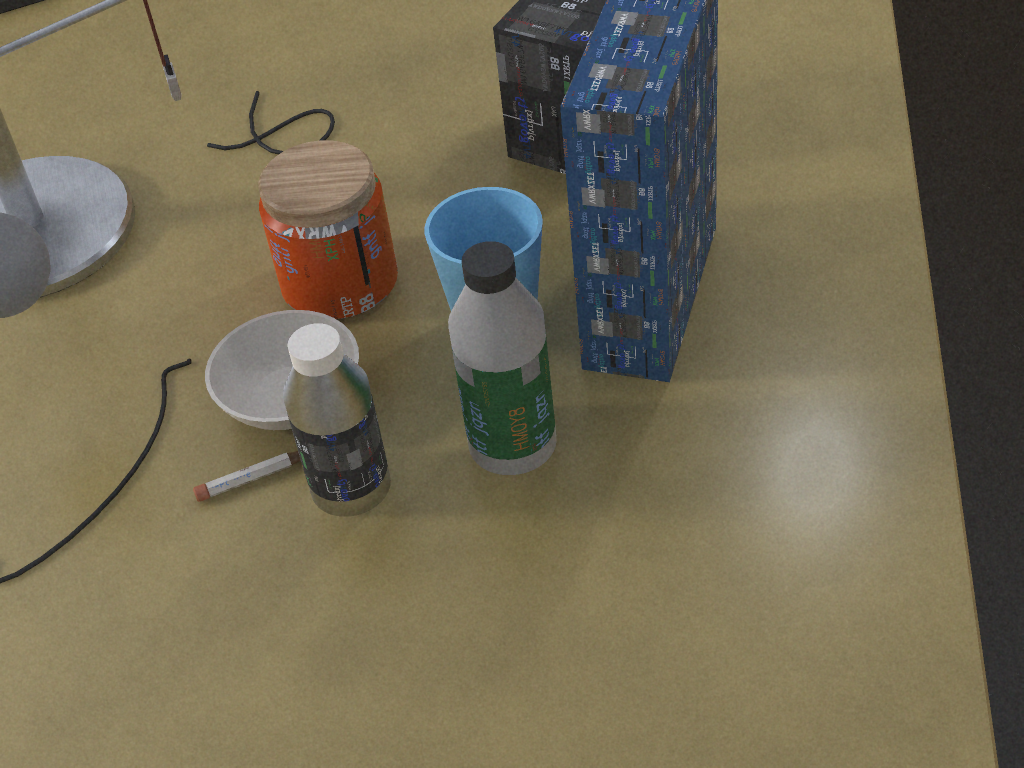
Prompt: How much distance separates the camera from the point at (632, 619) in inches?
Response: 34.9

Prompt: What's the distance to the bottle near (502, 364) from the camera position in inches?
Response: 35.3

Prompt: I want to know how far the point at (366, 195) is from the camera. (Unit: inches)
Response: 40.4

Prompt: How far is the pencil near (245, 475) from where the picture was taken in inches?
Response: 38.5

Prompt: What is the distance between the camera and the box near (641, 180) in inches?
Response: 35.2

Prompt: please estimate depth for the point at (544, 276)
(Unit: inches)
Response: 43.0

